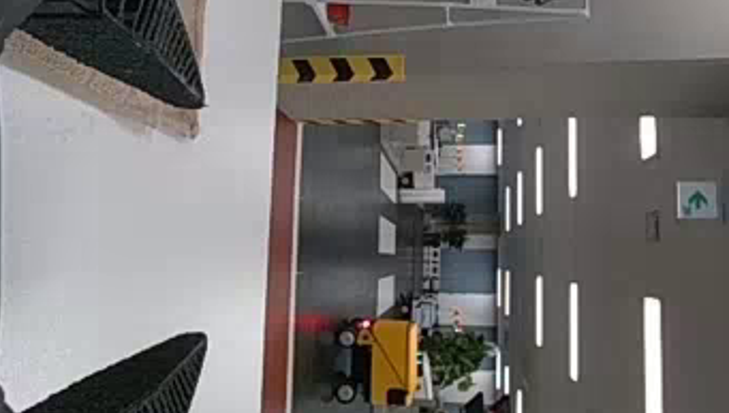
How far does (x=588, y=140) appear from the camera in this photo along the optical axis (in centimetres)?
566.9

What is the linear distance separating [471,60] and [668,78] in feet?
3.125

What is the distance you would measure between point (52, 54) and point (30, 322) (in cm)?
14.9

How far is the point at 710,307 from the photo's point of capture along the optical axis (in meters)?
2.840

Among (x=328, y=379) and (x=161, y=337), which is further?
(x=328, y=379)

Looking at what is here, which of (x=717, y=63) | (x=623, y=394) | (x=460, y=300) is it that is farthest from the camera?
(x=460, y=300)

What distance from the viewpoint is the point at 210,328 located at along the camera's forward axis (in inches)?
17.26

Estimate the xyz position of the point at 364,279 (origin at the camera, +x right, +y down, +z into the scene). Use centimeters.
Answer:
(0.9, 91.8, 584.3)

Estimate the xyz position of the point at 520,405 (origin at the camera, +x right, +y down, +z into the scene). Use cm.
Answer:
(355.3, 452.2, 1023.1)

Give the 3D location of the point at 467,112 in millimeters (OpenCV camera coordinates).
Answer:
(611, -557, 2739)

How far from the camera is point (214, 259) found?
0.448m

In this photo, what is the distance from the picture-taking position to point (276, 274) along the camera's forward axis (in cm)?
294.8

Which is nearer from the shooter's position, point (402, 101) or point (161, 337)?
point (161, 337)

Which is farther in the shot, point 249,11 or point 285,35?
point 285,35

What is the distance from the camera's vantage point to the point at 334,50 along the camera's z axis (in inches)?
88.65

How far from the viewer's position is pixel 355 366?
4464 millimetres

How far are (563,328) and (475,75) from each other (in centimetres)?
570.8

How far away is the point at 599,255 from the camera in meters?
5.116

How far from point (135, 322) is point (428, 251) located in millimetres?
12034

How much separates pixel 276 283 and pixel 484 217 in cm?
976.7

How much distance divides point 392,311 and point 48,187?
8.207m

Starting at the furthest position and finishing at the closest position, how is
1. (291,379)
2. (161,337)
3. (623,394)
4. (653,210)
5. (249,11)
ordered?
(623,394) > (653,210) > (291,379) > (249,11) > (161,337)

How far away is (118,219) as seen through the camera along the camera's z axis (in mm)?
325
